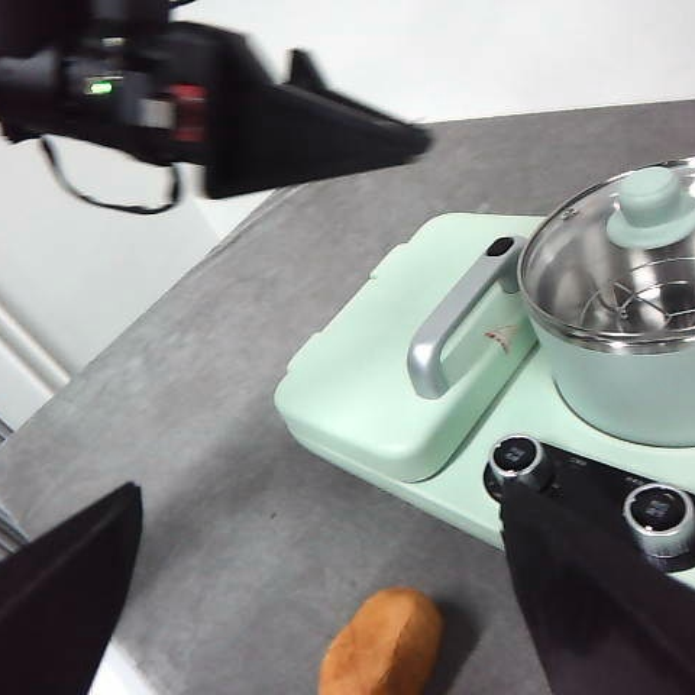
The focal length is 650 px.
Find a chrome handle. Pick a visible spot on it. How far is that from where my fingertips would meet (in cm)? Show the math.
Where the fingertips would meet: pixel (325, 502), depth: about 12.3 cm
Chrome handle: pixel (497, 264), depth: about 45.5 cm
Forward = object depth - fingertip depth = 45.5 - 12.3 = 33.2 cm
Right of the fingertips: about 12.3 cm
Down from the fingertips: about -8.6 cm
Total distance = sqrt(forward^2 + right^2 + down^2) = sqrt(33.2^2 + 12.3^2 + (-8.6)^2) = 36.4 cm
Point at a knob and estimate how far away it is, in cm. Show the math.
Location: (660, 517)
Edge pixels: (660, 484), (660, 556)
Apparent size = 556 - 484 = 72 px
Physical size: about 3.7 cm
Distance from the camera = focal length * physical size / apparent size = 650 * 3.7 / 72 = 33.4 cm
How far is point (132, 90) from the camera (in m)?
0.27
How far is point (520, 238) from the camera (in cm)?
46.7
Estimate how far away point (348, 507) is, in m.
0.53
